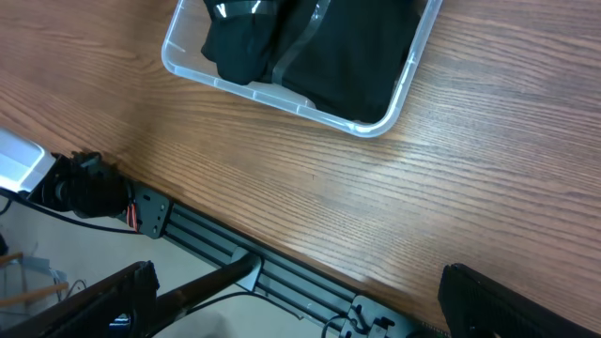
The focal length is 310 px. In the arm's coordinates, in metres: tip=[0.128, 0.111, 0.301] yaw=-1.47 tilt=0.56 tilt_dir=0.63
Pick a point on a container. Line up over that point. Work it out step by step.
Container: pixel (186, 64)
Going straight down, the gripper lands at: (372, 206)
Offset right in the image ≈ -0.210 m
Offset up in the image ≈ 0.173 m
Image right, in the arm's axes = (cos(yaw), sin(yaw)) = (cos(-1.47), sin(-1.47)) = (0.101, -0.995)
Image up, in the arm's axes = (-sin(yaw), cos(yaw)) = (0.995, 0.101)
Move = offset right × image right + offset up × image up = -0.210 × (0.101, -0.995) + 0.173 × (0.995, 0.101) = (0.151, 0.226) m
New position = tip + move = (0.128, 0.111) + (0.151, 0.226) = (0.279, 0.337) m
Length of the move = √(0.151² + 0.226²) = 0.272 m
Lined up already (within 0.02 m)? 0.272 ≥ 0.02, so no
